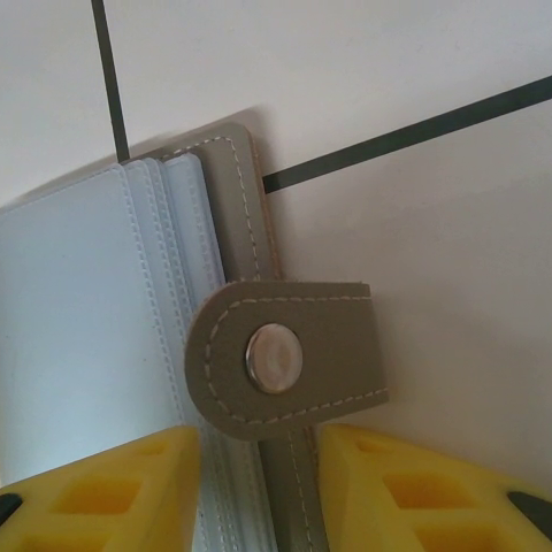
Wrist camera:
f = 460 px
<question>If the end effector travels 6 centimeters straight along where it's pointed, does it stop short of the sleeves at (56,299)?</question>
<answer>nope</answer>
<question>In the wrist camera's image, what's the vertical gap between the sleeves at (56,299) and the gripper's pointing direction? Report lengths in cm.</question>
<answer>Moving 1.9 centimeters up aligns it.</answer>
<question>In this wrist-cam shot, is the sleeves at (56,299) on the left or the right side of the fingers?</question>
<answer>From what I can see, left.</answer>
